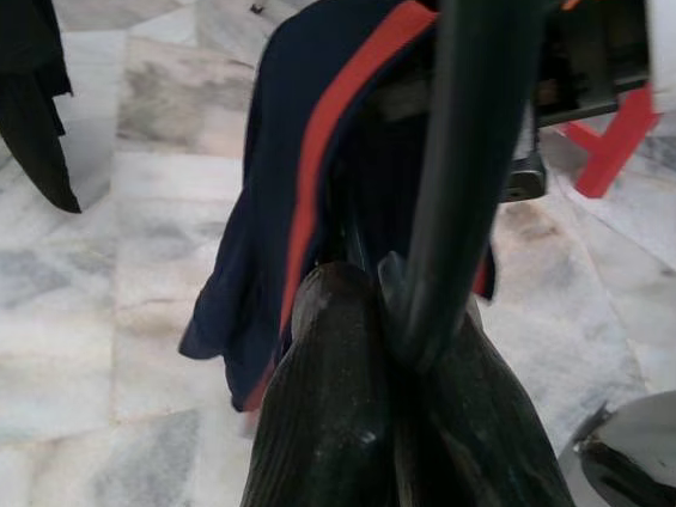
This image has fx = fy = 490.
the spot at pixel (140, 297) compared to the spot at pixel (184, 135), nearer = the spot at pixel (140, 297)
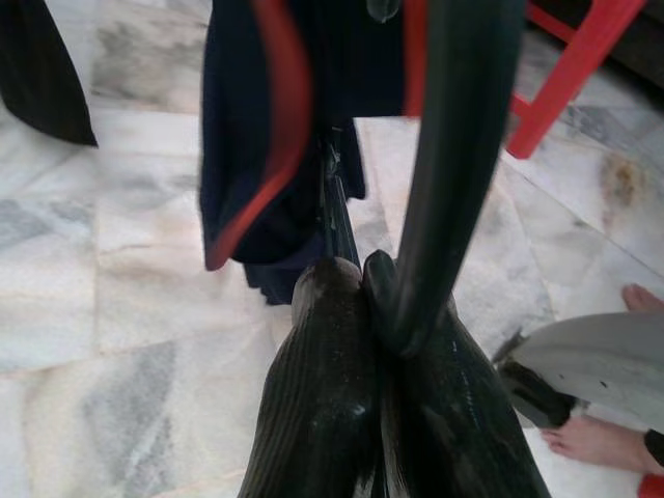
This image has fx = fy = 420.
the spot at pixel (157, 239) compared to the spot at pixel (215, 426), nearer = the spot at pixel (215, 426)
